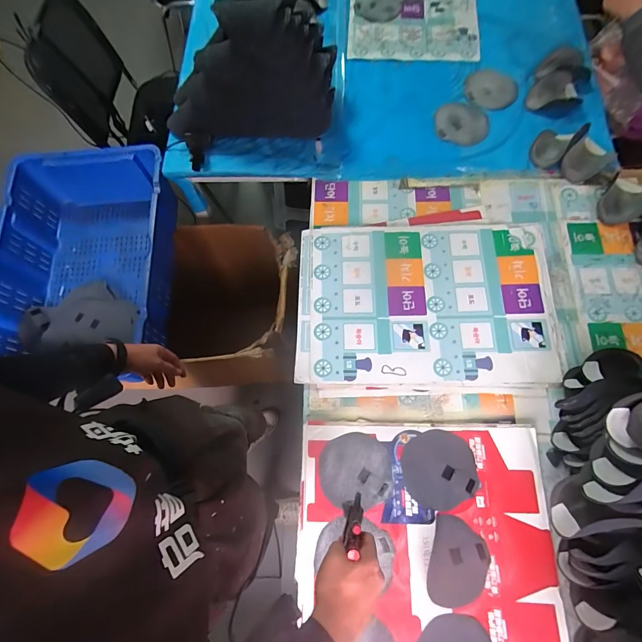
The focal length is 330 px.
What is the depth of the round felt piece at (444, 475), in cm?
66.0
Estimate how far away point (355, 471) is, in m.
0.666
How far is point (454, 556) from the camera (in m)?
0.611
